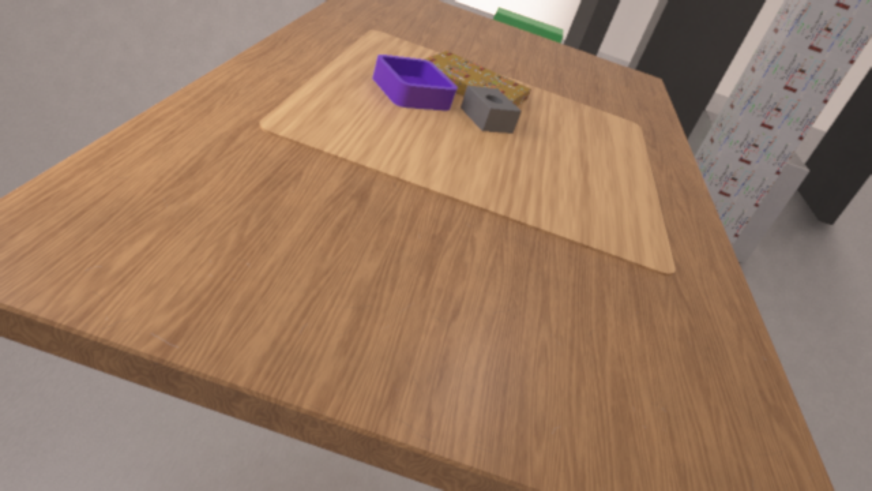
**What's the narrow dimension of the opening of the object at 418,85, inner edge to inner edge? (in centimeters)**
6.6

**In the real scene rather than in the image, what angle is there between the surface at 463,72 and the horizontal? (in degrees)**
0

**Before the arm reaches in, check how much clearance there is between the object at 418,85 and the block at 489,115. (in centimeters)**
1.6

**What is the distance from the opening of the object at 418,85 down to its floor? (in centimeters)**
2.2

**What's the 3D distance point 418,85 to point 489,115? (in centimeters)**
8.8

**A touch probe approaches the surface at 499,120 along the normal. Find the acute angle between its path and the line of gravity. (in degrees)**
90

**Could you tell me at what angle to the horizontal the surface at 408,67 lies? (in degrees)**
89

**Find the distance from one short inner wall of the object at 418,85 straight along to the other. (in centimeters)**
7.5

